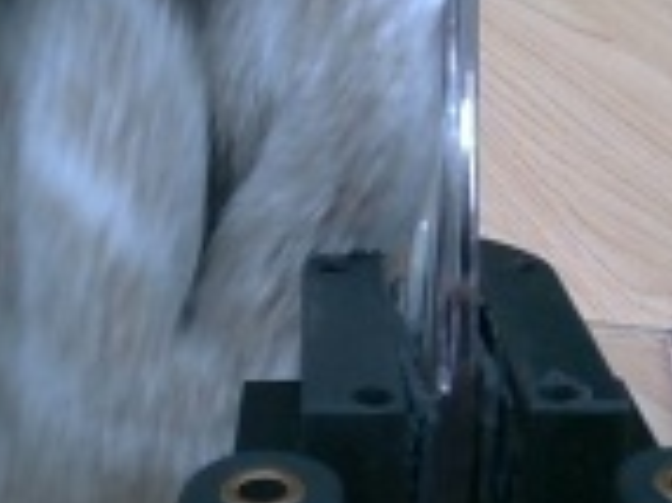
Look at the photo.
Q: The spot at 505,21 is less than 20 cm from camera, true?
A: Nope.
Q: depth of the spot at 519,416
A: The camera is 7.8 cm from the spot at 519,416.
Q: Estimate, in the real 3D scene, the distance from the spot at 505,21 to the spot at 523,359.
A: About 30.7 cm, straight-line.
